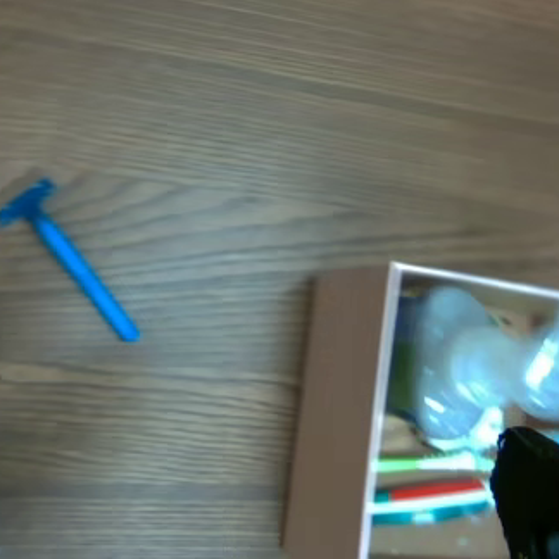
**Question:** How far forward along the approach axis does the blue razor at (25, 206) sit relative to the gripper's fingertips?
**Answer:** 24.5 centimetres

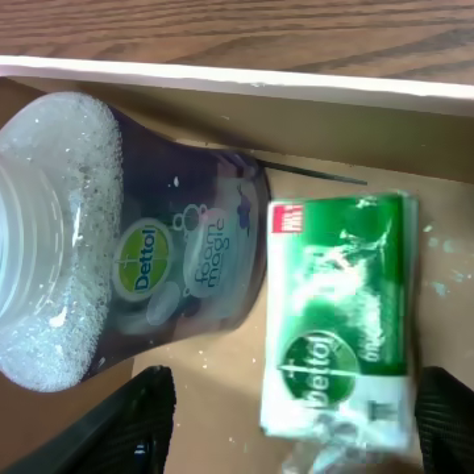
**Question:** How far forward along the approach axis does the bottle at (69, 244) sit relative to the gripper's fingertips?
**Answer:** 1.6 centimetres

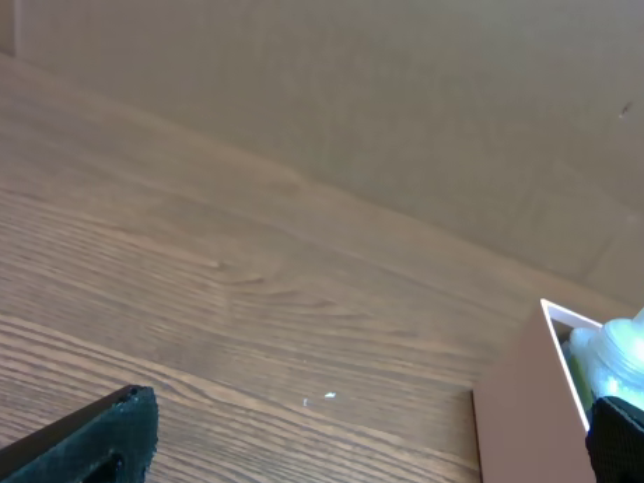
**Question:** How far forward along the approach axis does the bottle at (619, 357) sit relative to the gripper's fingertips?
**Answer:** 14.7 centimetres

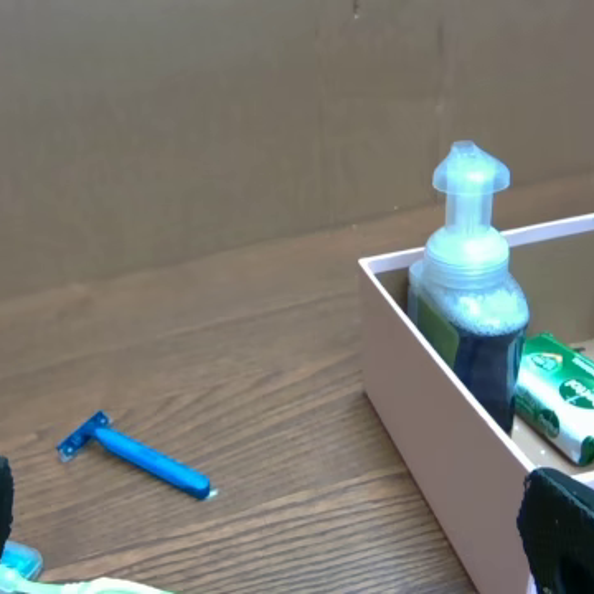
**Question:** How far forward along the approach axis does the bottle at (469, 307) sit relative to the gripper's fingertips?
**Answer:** 17.2 centimetres

